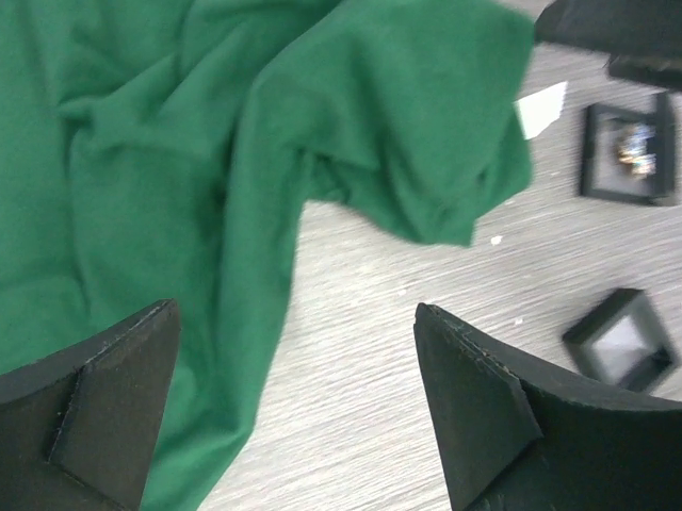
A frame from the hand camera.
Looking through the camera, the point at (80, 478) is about 3.2in away.
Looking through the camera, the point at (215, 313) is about 10.1in away.
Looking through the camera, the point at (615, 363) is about 14.5in away.
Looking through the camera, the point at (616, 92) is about 14.5in away.
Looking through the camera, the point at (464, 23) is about 10.1in away.
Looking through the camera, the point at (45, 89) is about 9.4in away.
